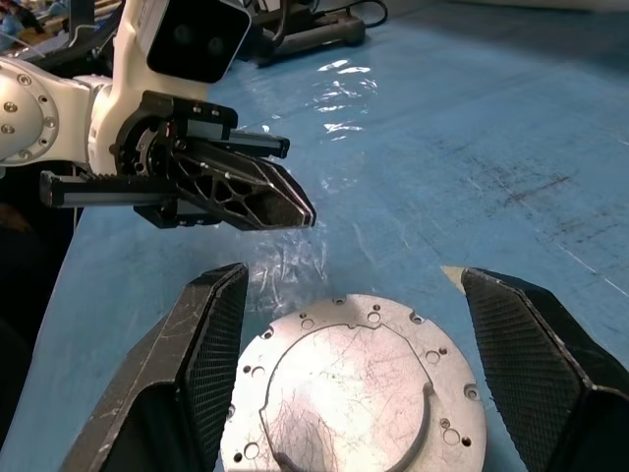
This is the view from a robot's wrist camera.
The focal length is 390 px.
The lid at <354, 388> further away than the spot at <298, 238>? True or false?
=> false
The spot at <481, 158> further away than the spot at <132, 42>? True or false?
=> true
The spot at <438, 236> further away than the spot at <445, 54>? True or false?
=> false
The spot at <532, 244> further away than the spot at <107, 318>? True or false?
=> false
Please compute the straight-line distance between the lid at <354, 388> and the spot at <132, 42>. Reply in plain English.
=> Straight-line distance, the lid at <354, 388> to the spot at <132, 42>: 171 mm.
